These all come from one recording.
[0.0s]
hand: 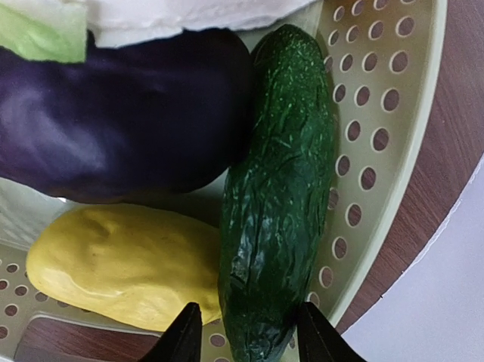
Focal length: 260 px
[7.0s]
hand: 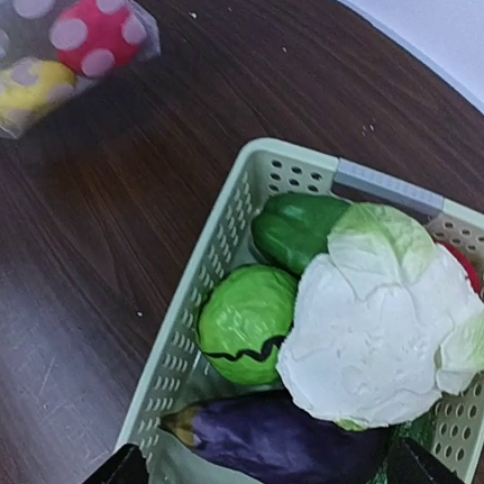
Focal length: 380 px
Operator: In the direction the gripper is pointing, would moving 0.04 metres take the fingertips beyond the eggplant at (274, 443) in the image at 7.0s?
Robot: No.
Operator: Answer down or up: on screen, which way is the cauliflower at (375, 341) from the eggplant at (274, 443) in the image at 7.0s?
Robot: up
